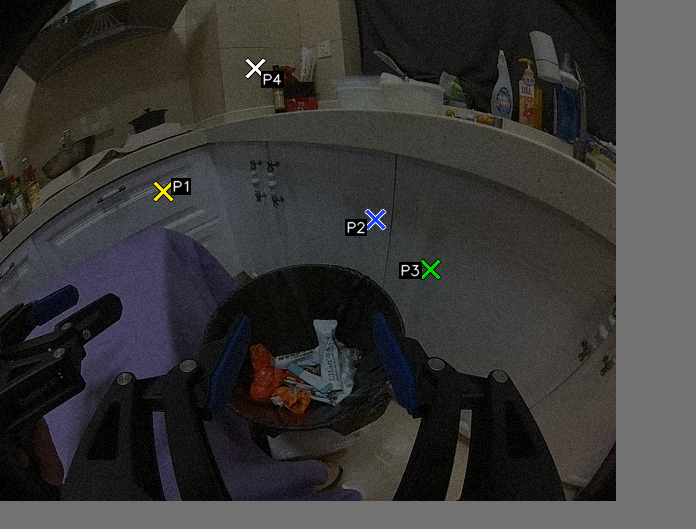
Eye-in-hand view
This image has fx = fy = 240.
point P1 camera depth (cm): 72
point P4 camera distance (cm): 77
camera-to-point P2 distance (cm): 40
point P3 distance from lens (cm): 35
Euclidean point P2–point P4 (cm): 92
